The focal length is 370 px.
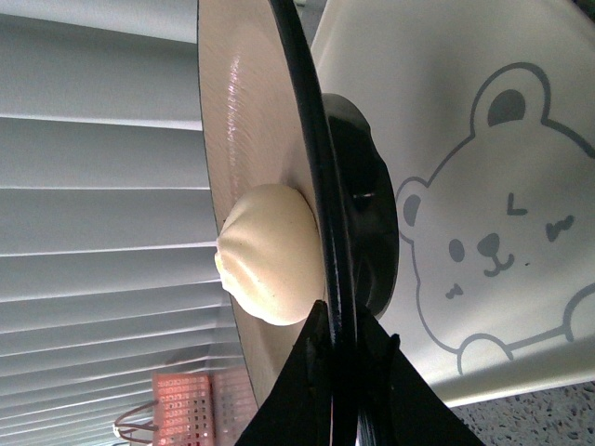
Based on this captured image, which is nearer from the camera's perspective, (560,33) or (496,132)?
(560,33)

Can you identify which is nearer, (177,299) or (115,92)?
(115,92)

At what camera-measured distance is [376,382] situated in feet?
0.226

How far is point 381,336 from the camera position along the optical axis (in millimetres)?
81

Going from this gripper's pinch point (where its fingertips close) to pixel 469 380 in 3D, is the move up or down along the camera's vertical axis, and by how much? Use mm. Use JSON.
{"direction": "down", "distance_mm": 40}

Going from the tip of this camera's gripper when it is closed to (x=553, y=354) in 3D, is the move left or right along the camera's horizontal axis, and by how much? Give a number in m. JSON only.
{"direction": "right", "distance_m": 0.073}

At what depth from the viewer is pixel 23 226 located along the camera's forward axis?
531 millimetres

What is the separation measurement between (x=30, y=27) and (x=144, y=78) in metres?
0.102

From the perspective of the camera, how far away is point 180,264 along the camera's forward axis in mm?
719

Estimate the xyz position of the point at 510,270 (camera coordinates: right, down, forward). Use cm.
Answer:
(7.6, 1.6, 13.2)

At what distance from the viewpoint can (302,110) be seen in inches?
2.78

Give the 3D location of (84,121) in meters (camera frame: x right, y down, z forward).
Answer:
(-0.225, -0.112, 0.386)

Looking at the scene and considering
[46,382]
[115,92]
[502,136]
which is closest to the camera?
[502,136]

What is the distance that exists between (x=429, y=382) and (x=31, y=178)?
0.486 meters

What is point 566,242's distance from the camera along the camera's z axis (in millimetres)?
113

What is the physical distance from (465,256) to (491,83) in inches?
2.70

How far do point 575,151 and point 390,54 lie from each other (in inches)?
4.84

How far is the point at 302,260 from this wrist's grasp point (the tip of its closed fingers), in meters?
0.036

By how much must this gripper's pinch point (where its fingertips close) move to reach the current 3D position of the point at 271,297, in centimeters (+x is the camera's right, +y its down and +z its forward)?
(-1.8, 0.4, 3.8)

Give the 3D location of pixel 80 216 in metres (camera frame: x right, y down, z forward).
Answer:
(-0.328, -0.017, 0.554)

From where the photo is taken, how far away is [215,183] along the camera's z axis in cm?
25.5

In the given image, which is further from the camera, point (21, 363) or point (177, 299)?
point (21, 363)

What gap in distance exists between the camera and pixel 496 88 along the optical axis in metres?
0.137

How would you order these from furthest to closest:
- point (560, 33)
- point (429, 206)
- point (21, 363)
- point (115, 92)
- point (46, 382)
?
point (46, 382)
point (21, 363)
point (115, 92)
point (429, 206)
point (560, 33)

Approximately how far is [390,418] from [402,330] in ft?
0.460

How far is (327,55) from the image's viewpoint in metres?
0.280
